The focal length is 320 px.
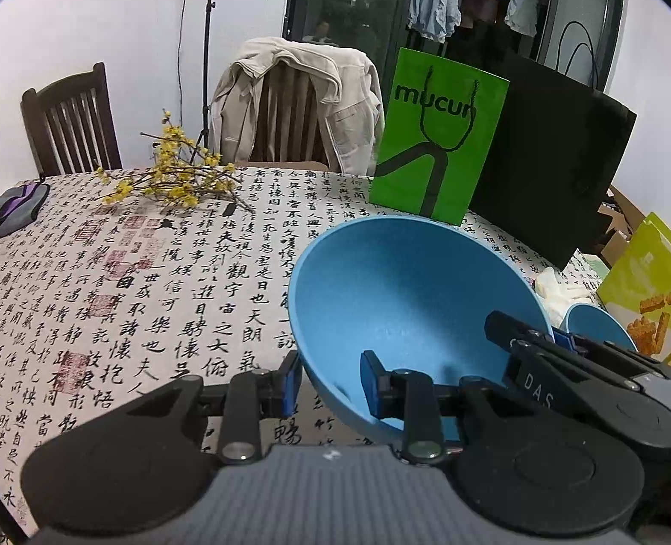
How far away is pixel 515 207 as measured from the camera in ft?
1.73

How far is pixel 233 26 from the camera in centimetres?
121.6

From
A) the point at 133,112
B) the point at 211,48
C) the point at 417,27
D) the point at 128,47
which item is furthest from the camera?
the point at 417,27

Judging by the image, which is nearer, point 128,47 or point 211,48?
point 128,47

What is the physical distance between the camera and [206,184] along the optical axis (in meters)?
0.47

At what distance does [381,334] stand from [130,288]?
30.6cm

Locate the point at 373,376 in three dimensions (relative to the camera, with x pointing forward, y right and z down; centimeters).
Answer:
(11.3, 1.4, 3.8)

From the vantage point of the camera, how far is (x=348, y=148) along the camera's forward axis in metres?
1.11

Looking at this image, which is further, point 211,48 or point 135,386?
point 211,48

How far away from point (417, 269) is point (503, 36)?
352.7cm

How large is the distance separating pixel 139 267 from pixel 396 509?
1.366 ft

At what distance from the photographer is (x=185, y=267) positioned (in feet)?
1.23

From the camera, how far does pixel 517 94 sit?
430 mm

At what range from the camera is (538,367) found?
9.9cm

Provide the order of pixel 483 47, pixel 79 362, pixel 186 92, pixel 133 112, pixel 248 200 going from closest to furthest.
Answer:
pixel 79 362 → pixel 248 200 → pixel 133 112 → pixel 186 92 → pixel 483 47

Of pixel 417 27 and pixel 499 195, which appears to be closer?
pixel 499 195

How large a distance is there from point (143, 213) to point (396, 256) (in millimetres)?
427

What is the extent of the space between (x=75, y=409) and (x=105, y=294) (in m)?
0.15

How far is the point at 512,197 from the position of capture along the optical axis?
0.52 metres

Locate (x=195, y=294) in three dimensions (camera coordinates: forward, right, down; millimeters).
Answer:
(343, -160, 25)

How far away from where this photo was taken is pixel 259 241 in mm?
431

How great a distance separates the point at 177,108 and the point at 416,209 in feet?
5.61

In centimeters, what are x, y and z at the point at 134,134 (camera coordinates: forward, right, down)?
(115.2, -91.7, -63.6)
